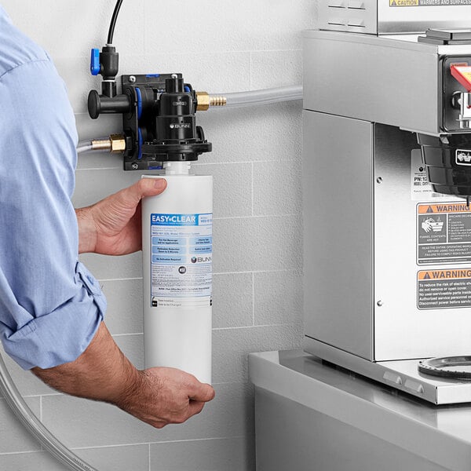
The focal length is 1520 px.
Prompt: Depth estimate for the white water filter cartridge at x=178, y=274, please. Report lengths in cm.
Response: ~223.2 cm

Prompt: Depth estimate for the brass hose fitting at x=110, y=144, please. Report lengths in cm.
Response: ~238.2 cm

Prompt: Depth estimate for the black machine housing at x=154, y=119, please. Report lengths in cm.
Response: ~235.3 cm

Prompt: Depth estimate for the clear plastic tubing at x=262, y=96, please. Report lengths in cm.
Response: ~245.2 cm

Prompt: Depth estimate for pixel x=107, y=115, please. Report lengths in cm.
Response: ~242.8 cm

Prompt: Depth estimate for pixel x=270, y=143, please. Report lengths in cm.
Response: ~250.7 cm

